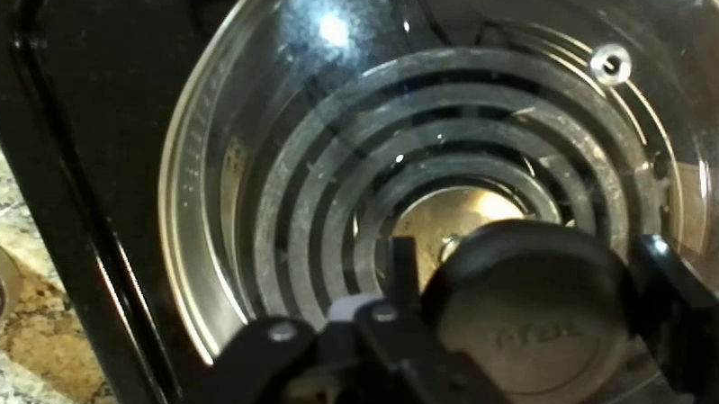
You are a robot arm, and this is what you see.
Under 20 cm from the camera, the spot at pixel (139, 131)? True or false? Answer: false
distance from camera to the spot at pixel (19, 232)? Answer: about 31.1 cm
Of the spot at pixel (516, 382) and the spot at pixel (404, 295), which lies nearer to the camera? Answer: the spot at pixel (404, 295)
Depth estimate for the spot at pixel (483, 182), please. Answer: about 23.4 cm
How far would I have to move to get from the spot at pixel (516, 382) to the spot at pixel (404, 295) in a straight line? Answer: about 4.5 cm
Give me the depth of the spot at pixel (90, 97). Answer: about 23.3 cm
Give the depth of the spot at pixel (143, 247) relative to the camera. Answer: about 25.0 cm
